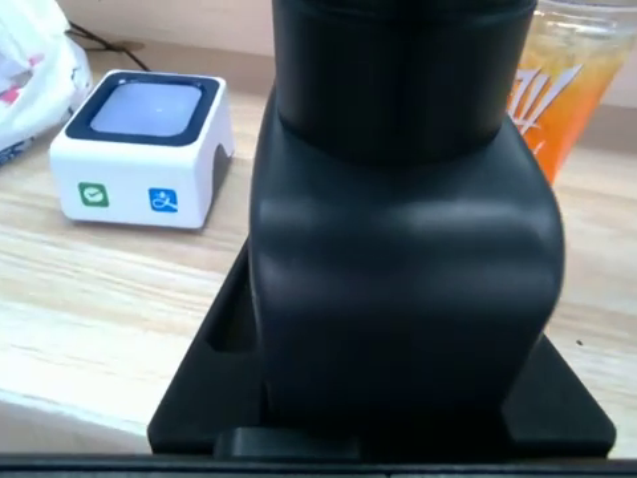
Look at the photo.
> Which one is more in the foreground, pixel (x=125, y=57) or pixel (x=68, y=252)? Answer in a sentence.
Pixel (x=68, y=252) is closer.
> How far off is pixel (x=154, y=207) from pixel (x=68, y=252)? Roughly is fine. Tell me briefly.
0.06 m or so.
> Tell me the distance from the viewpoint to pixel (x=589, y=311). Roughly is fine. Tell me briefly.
0.28 m.
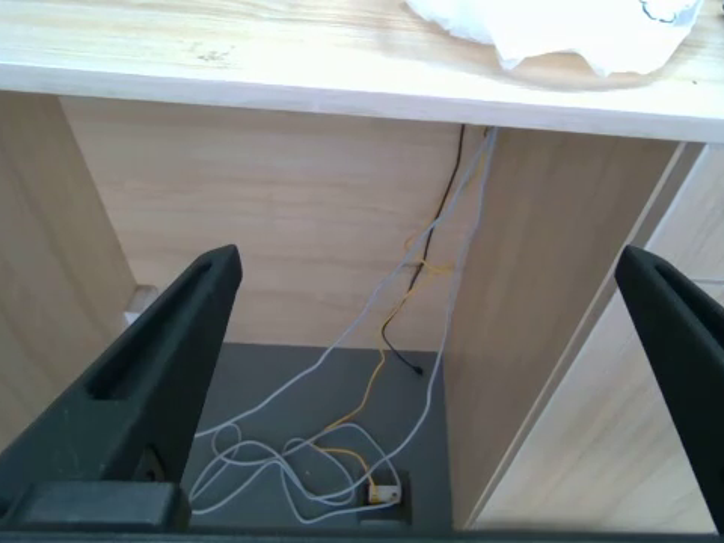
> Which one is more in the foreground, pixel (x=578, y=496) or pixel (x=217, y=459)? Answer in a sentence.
Pixel (x=578, y=496) is closer.
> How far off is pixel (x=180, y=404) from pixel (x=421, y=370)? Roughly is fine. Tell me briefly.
1.20 m or so.
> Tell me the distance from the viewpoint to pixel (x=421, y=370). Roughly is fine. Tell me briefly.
1.26 m.
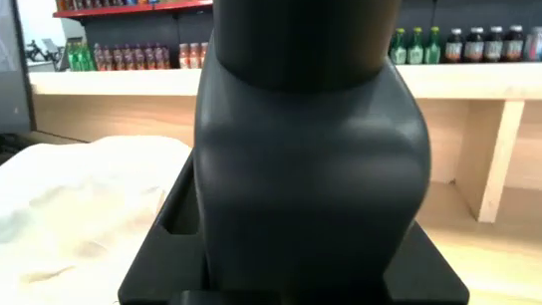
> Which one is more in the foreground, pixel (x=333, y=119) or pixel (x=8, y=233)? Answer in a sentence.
Pixel (x=333, y=119) is closer.
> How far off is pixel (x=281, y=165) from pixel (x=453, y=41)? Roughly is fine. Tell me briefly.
1.97 m or so.
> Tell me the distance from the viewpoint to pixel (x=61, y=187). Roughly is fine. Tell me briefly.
0.37 m.
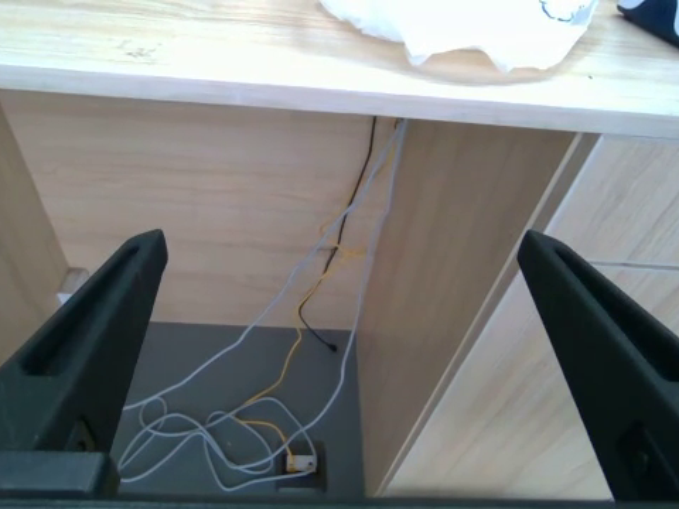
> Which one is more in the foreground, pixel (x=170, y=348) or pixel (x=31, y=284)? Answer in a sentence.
Pixel (x=31, y=284) is closer.
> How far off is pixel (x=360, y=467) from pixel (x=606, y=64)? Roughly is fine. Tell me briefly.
0.96 m or so.
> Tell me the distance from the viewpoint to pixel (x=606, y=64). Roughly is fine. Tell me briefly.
0.39 m.
